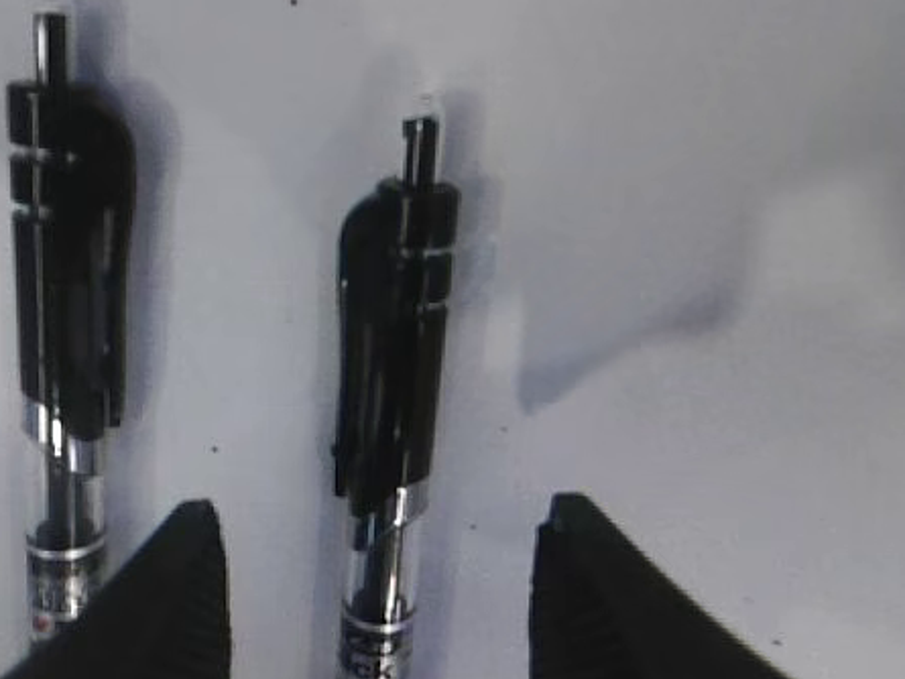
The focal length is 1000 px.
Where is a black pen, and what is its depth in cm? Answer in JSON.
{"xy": [395, 238], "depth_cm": 13.4}
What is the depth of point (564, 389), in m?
0.15
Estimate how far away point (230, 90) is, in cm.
13.7
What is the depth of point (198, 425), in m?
0.15
